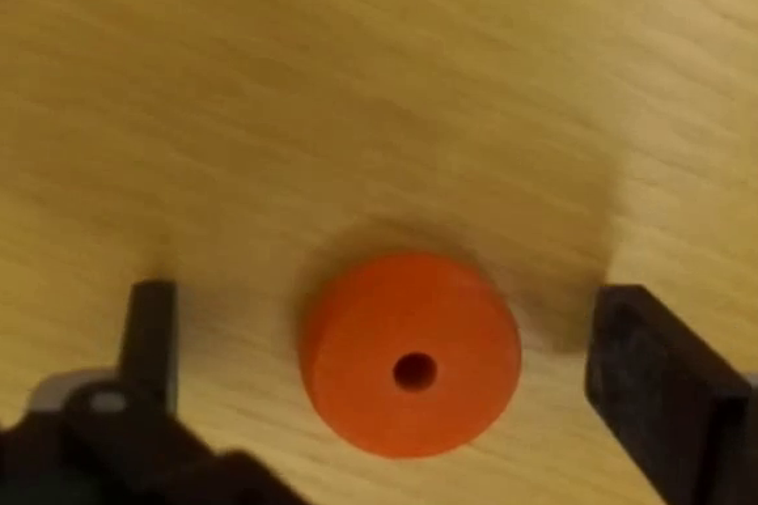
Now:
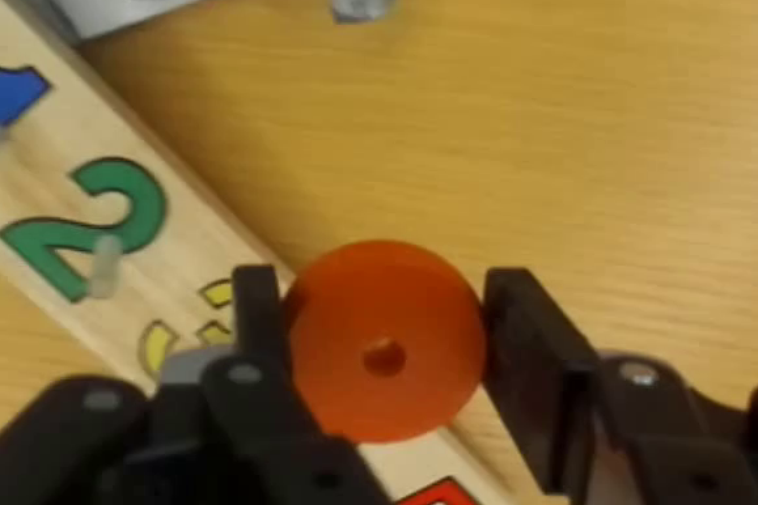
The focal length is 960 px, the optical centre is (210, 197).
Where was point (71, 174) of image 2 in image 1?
out of view
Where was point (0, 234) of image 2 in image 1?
out of view
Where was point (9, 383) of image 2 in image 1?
out of view
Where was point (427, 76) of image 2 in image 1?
[6, 69]
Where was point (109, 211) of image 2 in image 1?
out of view
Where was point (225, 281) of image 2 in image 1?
out of view
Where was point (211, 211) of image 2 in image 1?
out of view
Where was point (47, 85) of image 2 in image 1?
out of view
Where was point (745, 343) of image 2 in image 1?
out of view
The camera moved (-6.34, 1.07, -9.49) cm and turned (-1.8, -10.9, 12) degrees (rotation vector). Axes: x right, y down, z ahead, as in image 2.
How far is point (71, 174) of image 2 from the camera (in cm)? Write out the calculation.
Same point in image 1: out of view, so can't triangulate
Estimated depth ≈ 23.7 cm
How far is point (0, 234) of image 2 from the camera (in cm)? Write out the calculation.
Same point in image 1: out of view, so can't triangulate
Estimated depth ≈ 24.4 cm
